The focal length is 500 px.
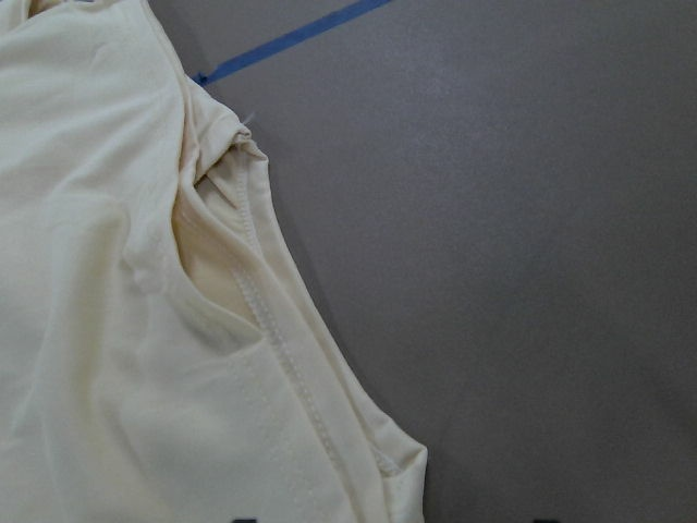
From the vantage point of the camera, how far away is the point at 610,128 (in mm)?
216

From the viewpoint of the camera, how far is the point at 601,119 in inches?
8.60

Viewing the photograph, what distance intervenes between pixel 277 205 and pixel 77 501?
14.4 centimetres

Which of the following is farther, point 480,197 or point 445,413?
point 480,197

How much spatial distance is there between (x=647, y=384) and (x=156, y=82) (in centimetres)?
26.8

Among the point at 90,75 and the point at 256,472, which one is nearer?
the point at 256,472

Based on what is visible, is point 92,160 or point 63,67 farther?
point 63,67

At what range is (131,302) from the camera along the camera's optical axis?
9.00 inches

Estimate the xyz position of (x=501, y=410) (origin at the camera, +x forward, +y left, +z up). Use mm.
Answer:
(185, -56, -55)

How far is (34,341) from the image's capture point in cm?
22.4

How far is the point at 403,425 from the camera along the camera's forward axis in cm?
19.0

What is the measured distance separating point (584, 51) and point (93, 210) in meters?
0.25

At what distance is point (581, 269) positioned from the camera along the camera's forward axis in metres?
0.20

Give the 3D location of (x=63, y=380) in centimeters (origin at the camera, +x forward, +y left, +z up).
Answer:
(20.4, 11.6, -4.9)

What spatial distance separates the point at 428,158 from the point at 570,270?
0.257 feet

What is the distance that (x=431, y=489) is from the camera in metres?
0.18

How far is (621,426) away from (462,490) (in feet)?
0.20

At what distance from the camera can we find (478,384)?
190 mm

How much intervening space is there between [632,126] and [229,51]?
20.8 cm

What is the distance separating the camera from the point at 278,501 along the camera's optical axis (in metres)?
0.18

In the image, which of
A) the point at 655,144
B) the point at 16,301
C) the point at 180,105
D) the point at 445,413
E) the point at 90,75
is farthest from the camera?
the point at 90,75

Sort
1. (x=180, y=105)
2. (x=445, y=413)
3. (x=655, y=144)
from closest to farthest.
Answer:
(x=445, y=413) < (x=655, y=144) < (x=180, y=105)

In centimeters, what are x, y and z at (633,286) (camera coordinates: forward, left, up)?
(19.1, -10.8, -1.0)
